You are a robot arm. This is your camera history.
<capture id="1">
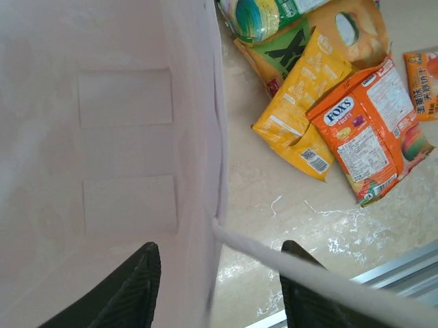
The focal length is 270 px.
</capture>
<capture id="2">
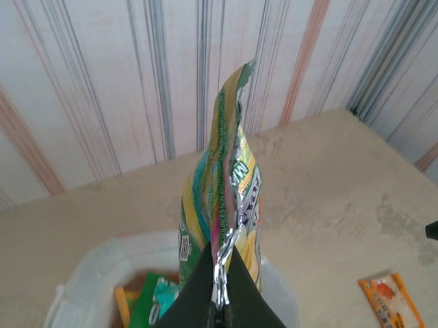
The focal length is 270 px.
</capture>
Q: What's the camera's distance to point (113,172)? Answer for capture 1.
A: 32.6 centimetres
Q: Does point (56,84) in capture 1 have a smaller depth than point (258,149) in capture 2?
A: yes
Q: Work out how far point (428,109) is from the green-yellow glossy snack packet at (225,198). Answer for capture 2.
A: 85.4 centimetres
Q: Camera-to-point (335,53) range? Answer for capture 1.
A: 30.1 centimetres
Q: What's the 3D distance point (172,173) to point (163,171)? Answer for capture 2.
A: 2.3 centimetres
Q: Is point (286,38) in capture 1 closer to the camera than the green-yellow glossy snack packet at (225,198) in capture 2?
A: no
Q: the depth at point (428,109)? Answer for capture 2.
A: 70.7 centimetres
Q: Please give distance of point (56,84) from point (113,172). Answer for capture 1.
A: 12.6 centimetres
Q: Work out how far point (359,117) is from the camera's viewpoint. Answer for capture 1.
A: 31.5 centimetres
